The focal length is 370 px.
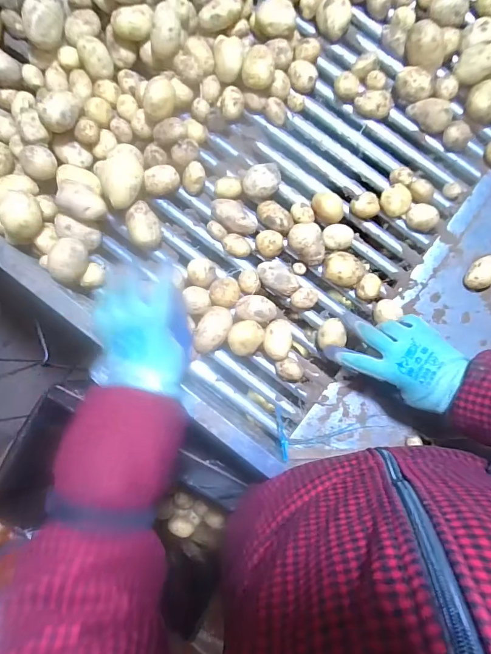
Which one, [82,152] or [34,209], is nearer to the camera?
[34,209]

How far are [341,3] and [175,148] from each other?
296mm

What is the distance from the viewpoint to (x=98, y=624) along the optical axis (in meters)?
0.272

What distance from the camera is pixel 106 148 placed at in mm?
505

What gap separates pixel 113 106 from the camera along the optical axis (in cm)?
52.0

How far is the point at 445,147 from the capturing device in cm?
51.7

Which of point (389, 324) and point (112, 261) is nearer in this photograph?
point (389, 324)

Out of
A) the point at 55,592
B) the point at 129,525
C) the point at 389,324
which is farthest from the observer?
the point at 389,324

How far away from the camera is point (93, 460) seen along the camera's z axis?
12.46 inches

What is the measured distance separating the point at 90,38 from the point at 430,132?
47.4 centimetres

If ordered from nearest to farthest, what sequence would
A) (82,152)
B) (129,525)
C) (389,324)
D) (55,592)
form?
(55,592) → (129,525) → (389,324) → (82,152)

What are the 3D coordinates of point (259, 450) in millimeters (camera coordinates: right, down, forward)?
(18, 155, 459)

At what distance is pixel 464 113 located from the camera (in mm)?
515

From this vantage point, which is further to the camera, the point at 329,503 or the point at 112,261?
the point at 112,261

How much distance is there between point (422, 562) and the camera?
18.6 cm

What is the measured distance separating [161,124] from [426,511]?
51.2 cm

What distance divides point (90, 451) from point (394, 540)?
246 millimetres

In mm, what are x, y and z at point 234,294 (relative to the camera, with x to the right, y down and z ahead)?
(-15, -43, 488)

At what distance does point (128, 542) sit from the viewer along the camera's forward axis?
30.8 cm

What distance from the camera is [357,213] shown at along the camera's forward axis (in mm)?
503

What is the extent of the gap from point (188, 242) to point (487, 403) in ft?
1.382

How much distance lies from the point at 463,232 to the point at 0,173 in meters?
0.630

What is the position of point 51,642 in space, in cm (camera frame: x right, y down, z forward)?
(-13.3, 21.6, 25.1)
